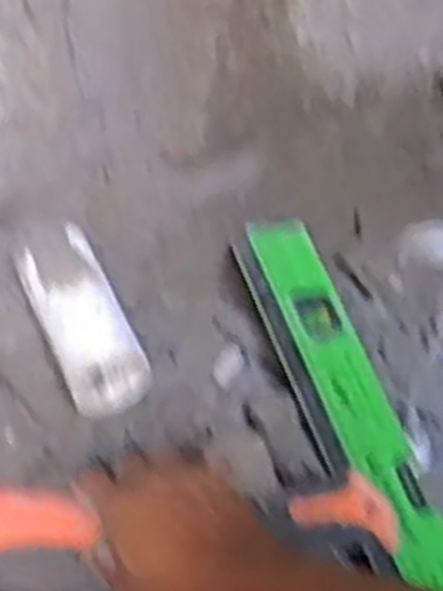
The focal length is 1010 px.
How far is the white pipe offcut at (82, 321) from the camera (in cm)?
74.3
